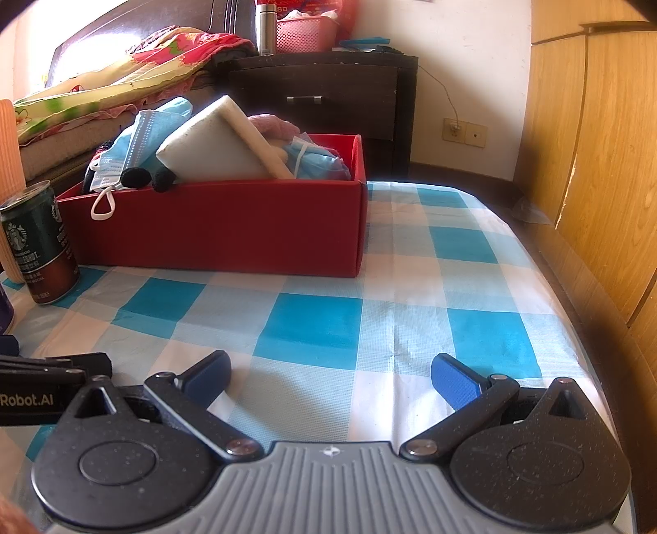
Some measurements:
From this vantage point, how far off is the spot at pixel (353, 353)?
a) 15.9 centimetres
b) 8.6 centimetres
a)
What's the depth of the spot at pixel (262, 131) in this frame?
a) 14.4 centimetres
b) 36.4 centimetres
c) 22.9 centimetres
d) 57.9 centimetres
c)
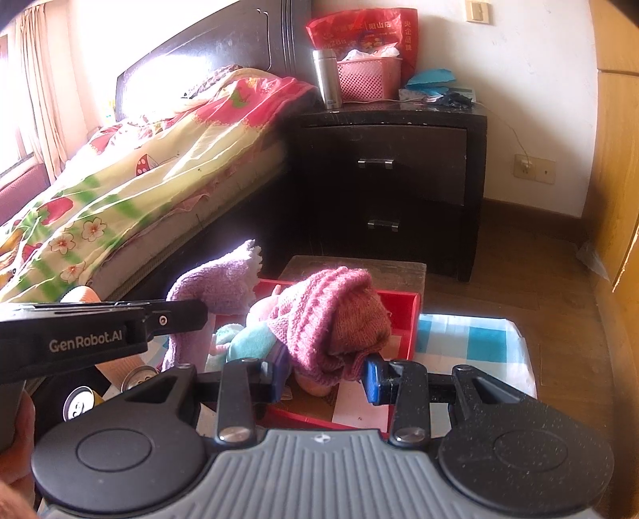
From this vantage point, how far off is the spot at pixel (373, 128)?
a) 130.6 centimetres
b) 261.4 centimetres
c) 32.6 centimetres
d) 65.2 centimetres
d)
What's the depth of the spot at pixel (449, 185) in this frame?
a) 64.9 centimetres
b) 13.8 centimetres
c) 29.9 centimetres
a)
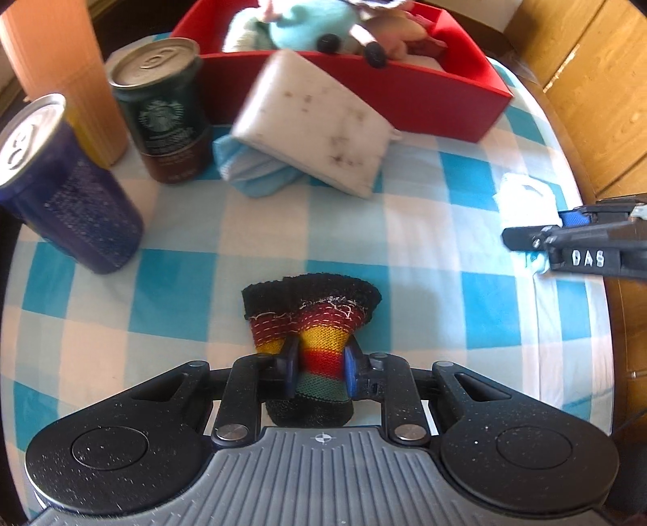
From this vantage point, how far off is the spot at pixel (220, 356)?
a) 32.0 centimetres
b) 11.5 centimetres
c) 22.8 centimetres
d) 16.2 centimetres
d)
What's the depth of the spot at pixel (234, 300) in this frame?
a) 29.5 centimetres
b) 17.4 centimetres
b)
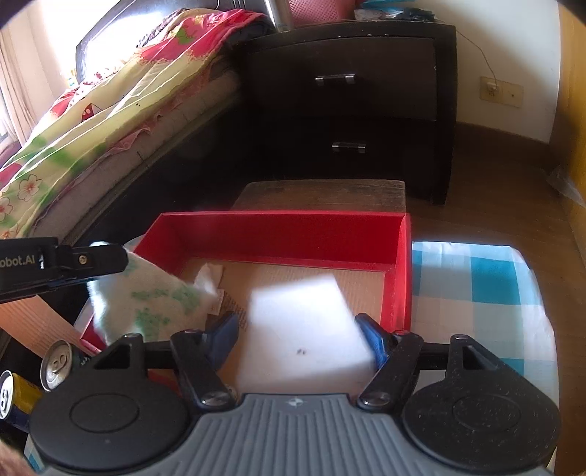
From this vantage point, how far off is the spot at pixel (241, 202)?
a) 43.7 centimetres
b) 25.6 centimetres
a)
What's the depth of the spot at pixel (405, 344) in this frame?
a) 4.1 centimetres
b) 8.5 centimetres
b)
